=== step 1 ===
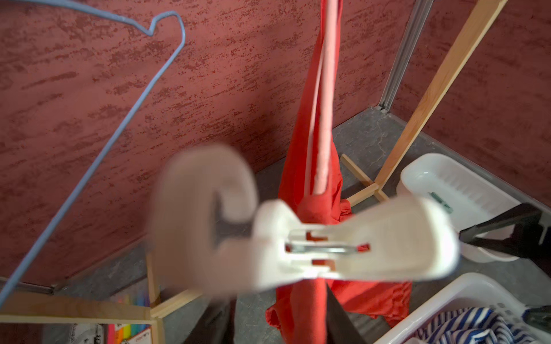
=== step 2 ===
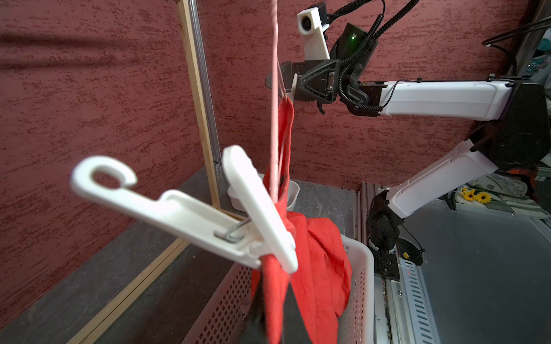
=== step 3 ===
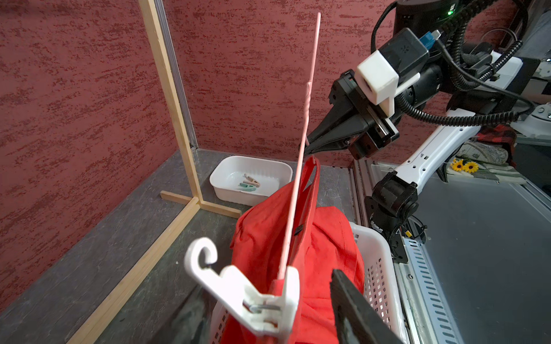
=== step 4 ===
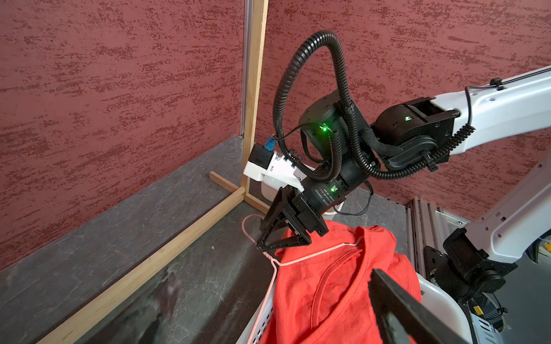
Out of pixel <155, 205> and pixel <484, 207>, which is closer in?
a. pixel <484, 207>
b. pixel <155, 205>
b.

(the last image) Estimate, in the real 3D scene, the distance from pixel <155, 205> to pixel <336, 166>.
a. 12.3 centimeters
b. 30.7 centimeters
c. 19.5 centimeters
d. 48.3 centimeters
d.

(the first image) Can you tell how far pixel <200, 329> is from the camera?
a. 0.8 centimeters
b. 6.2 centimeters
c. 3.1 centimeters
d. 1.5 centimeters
b.

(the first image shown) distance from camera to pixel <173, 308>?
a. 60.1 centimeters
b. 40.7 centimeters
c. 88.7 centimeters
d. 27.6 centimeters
b.

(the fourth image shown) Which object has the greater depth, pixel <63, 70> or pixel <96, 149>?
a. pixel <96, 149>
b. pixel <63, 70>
a.

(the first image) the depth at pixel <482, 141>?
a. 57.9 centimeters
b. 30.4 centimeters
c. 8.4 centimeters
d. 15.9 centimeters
a.

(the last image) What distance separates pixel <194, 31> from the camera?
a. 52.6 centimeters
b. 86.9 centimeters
a.

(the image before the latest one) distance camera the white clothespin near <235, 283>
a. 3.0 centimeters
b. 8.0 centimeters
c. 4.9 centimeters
b.

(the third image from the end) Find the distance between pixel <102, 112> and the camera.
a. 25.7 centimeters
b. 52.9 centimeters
b.

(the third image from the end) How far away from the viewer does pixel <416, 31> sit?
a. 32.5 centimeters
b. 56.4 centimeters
b.

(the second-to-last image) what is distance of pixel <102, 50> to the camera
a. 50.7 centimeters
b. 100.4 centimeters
a.

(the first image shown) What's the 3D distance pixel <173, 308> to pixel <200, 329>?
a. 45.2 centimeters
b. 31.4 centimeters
a.

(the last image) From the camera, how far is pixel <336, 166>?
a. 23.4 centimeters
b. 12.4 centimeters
a.

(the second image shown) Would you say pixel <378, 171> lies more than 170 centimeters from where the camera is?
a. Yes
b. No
b.

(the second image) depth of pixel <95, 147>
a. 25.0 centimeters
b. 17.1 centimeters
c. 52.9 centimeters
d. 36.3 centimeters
c.

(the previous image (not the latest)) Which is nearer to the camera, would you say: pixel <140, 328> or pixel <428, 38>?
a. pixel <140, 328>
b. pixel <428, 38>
b.

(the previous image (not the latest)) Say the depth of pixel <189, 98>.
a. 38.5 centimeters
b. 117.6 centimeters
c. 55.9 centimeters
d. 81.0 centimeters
d.

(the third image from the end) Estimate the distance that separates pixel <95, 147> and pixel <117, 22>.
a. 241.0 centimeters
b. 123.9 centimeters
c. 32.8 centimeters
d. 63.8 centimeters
c.

